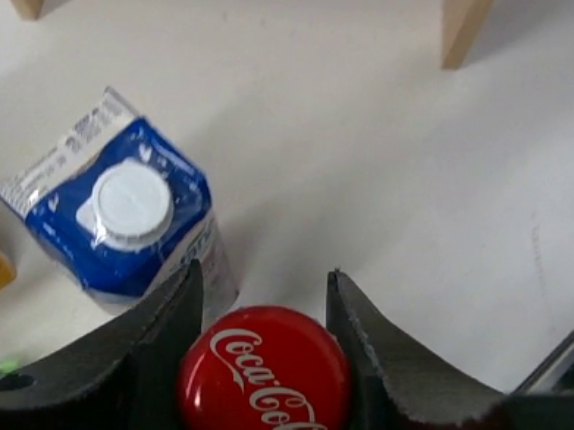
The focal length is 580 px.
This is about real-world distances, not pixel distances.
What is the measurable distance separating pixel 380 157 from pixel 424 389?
1.386 feet

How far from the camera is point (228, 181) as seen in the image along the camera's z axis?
0.47m

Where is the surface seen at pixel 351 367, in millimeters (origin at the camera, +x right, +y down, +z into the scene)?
(10, 25, 92)

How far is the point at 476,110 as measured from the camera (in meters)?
0.51

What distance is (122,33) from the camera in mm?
522

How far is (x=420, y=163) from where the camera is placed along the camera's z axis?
0.49 meters

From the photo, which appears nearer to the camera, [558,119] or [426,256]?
[426,256]

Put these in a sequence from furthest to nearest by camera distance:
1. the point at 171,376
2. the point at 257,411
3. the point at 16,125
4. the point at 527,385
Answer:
the point at 16,125, the point at 527,385, the point at 171,376, the point at 257,411

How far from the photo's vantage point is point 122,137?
0.23 metres

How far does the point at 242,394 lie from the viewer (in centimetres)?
8.0

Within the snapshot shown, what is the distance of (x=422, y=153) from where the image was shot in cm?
49.0

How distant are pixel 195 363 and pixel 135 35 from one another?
49.1 cm

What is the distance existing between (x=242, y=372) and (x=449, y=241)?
0.41m

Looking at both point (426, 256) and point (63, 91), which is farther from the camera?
point (63, 91)

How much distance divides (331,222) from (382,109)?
0.12 m

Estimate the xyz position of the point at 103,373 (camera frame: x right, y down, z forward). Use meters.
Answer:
(-0.025, 0.022, 0.079)

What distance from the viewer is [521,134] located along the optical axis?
499 millimetres

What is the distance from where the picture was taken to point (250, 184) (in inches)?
18.70

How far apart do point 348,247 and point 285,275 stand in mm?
55

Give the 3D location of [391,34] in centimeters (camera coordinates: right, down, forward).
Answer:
(9.7, -16.7, 53.1)

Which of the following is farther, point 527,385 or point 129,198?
point 527,385

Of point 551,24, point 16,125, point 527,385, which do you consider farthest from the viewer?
point 551,24

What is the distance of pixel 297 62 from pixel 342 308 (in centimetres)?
43.1
